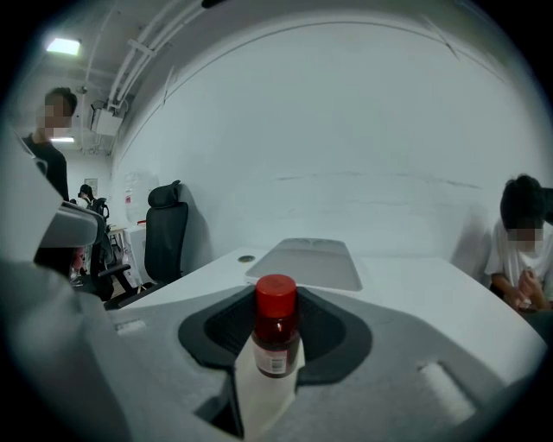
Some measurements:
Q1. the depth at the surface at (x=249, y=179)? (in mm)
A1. It's 579 millimeters away.

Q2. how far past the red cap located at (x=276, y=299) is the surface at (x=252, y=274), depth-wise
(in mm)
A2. Close to 139 millimeters.

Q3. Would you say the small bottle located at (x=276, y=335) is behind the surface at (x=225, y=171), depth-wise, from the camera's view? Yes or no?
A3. No.

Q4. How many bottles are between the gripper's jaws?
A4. One

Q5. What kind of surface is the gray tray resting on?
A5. A white tabletop

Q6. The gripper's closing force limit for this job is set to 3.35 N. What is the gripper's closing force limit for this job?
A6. The closing force limit is 3.35 N.

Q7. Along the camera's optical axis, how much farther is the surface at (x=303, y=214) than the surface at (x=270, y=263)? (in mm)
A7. 241 millimeters behind.

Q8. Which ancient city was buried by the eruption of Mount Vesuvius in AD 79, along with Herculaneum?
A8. Pompeii

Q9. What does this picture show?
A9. A fisheye view of a gripper around a small red-capped bottle, with a white table, a gray tray, a black office chair and people in the background.

